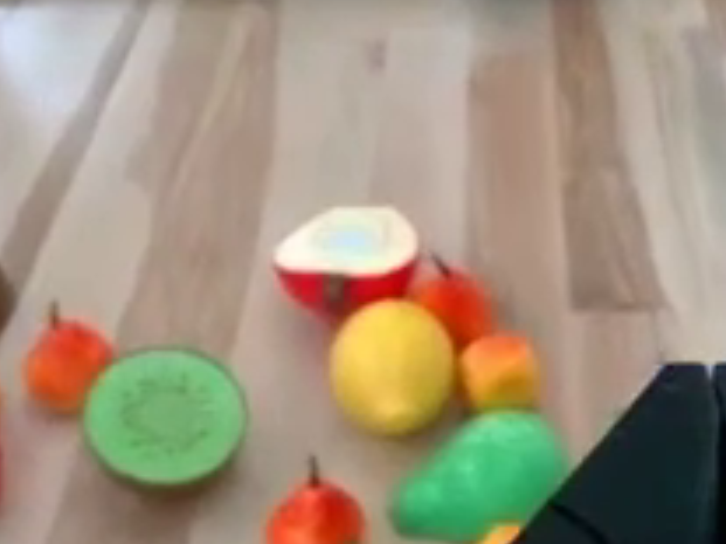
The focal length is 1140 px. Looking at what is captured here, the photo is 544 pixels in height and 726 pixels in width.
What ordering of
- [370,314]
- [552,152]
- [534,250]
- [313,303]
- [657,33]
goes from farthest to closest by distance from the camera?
[657,33], [552,152], [534,250], [313,303], [370,314]

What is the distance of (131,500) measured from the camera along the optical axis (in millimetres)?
413

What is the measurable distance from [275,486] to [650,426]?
334 mm

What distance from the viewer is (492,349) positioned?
406 mm

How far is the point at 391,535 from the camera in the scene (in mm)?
389

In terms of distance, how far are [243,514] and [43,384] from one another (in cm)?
9.0

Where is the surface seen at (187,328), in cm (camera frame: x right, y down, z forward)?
(-6.5, 2.1, 47.2)

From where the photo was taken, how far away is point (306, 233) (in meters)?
0.458

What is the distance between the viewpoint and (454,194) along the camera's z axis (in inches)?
20.25

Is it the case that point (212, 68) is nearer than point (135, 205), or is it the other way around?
point (135, 205)

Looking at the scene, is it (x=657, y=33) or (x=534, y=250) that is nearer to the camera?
(x=534, y=250)

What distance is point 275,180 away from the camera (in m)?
0.535

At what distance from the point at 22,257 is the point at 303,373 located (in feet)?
0.467

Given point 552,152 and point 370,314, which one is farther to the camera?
point 552,152

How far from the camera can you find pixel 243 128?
22.33 inches

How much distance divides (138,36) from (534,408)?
1.103 feet

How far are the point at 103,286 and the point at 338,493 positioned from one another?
17.0cm

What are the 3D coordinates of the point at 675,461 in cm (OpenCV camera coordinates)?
(2.2, 1.3, 7.8)

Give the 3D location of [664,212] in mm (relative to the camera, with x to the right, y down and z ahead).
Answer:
(134, -26, 490)

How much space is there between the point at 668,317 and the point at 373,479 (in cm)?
13.3

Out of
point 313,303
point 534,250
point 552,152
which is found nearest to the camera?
point 313,303

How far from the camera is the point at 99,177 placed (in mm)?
550

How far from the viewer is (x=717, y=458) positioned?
8.2 centimetres
